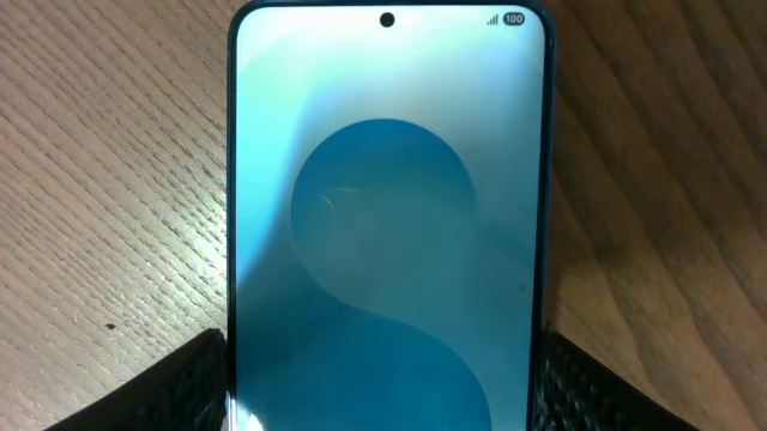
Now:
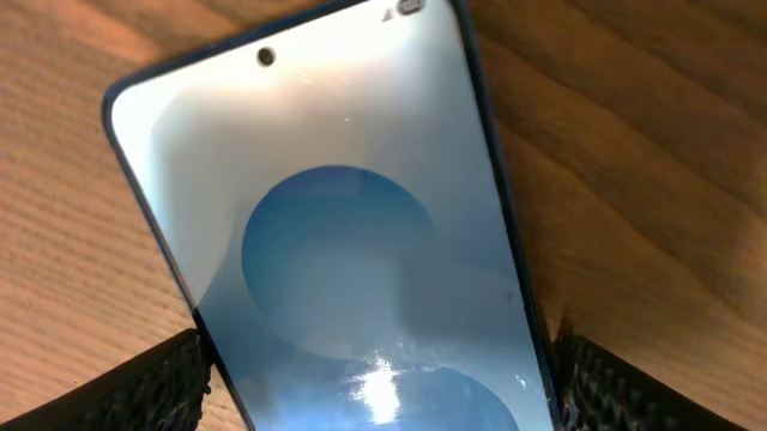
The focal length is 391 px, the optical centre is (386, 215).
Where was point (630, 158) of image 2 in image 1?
[632, 244]
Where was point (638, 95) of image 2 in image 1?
[656, 203]
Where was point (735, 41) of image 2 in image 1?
[731, 194]
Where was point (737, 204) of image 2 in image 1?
[683, 303]
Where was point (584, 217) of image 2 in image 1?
[583, 272]
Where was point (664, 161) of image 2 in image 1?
[652, 255]
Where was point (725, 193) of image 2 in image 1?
[679, 293]
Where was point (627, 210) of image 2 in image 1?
[613, 279]
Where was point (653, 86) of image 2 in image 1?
[669, 202]
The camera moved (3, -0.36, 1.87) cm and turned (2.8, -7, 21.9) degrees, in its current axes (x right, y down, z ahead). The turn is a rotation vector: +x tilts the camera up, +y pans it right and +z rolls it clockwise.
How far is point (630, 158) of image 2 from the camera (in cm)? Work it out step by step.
Same point in image 1: (632, 244)
Lens distortion: small
Corrected for the turn = (632, 244) rotated by (-2.8, 7, -21.9) degrees = (699, 154)
Parallax in x = 699 - 630 = 69 px
Pixels from centre = 699 - 386 = 313 px
Depth = (focal length * move right - pixels from centre * move ahead) / parallax = (391 * 3 - 313 * 1.87) / 69 = (1173 - 585.31) / 69 = 587.69 / 69 = 8.5 cm
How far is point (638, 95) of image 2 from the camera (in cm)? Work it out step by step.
Same point in image 1: (656, 203)
Lens distortion: small
Corrected for the turn = (656, 203) rotated by (-2.8, 7, -21.9) degrees = (707, 103)
Parallax in x = 707 - 638 = 69 px
Pixels from centre = 707 - 386 = 321 px
Depth = (focal length * move right - pixels from centre * move ahead) / parallax = (391 * 3 - 321 * 1.87) / 69 = (1173 - 600.27) / 69 = 572.73 / 69 = 8.3 cm
